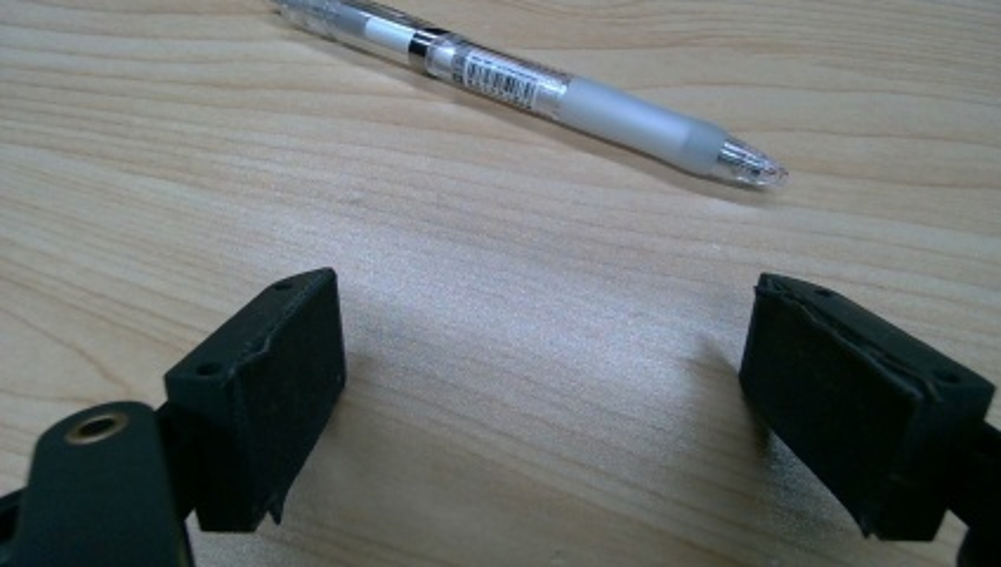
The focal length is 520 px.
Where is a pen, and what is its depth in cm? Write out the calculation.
Location: (551, 93)
Endpoints: (521, 107), (536, 65)
Span in pixels = sqrt((536 - 521)^2 + (107 - 65)^2) = 45 px
Physical span ≈ 1.1 cm
Distance = focal length * physical span / span in pixels = 520 * 1.1 / 45 = 12.7 cm
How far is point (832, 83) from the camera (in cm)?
14.0
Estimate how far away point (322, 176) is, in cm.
12.4
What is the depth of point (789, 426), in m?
0.079
